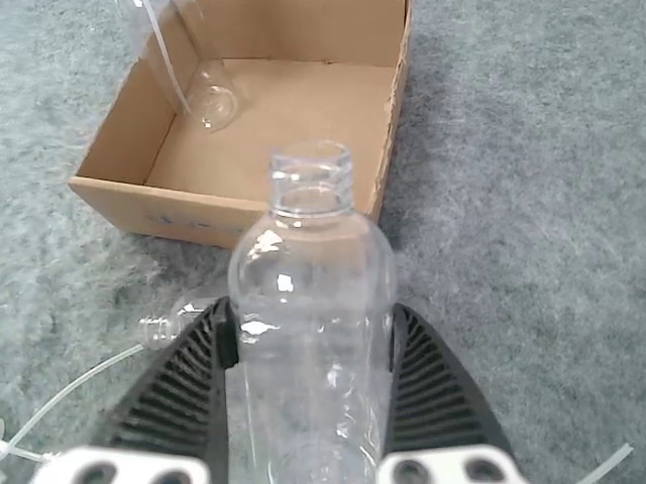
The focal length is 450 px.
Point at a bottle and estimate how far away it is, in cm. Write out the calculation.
Pixel: (321, 373)
Edge pixels: (235, 311), (389, 313)
Size in pixels = sqrt((389 - 235)^2 + (313 - 311)^2) = 154 px
Actual size ≈ 4.3 cm
Depth = focal length * actual size / size in pixels = 450 * 4.3 / 154 = 12.6 cm
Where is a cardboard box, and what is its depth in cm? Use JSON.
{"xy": [317, 66], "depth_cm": 31.2}
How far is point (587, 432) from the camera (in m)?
0.19
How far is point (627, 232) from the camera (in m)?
0.23
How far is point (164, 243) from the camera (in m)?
0.27
